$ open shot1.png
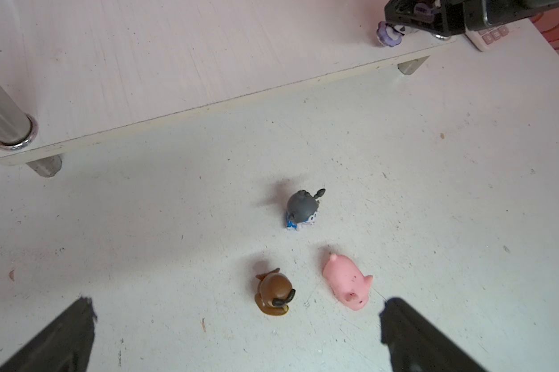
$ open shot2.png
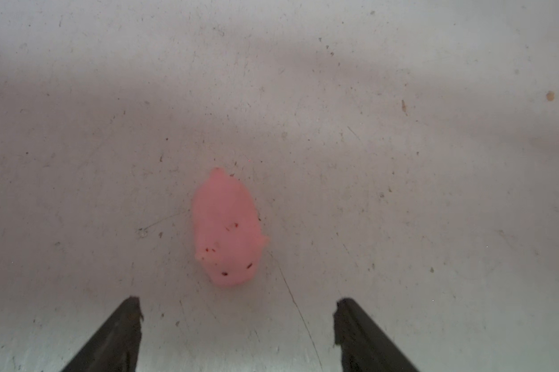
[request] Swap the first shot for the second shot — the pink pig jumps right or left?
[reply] Left
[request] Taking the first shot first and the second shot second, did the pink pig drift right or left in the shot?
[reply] Left
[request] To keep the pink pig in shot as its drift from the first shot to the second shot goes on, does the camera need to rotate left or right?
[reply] Left
